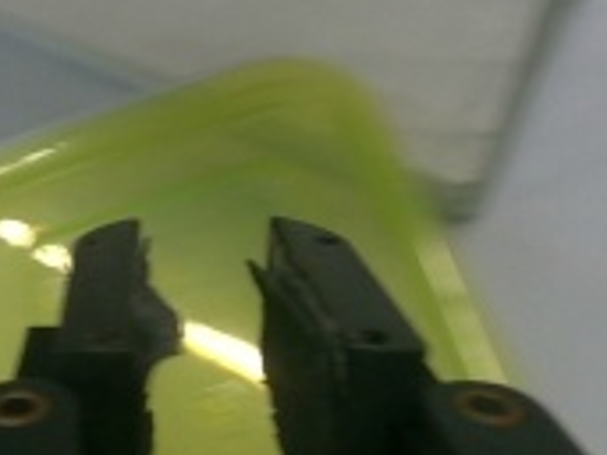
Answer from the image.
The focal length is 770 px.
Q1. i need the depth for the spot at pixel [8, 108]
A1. 24.3 cm.

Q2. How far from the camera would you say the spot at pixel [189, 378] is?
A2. 19.8 cm.

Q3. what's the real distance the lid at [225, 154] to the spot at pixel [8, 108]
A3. 9.7 cm.

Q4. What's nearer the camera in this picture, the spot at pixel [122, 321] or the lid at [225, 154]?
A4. The spot at pixel [122, 321].

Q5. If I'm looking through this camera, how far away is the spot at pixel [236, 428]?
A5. 19.3 cm.

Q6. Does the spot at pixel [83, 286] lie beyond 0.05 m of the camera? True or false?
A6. True.

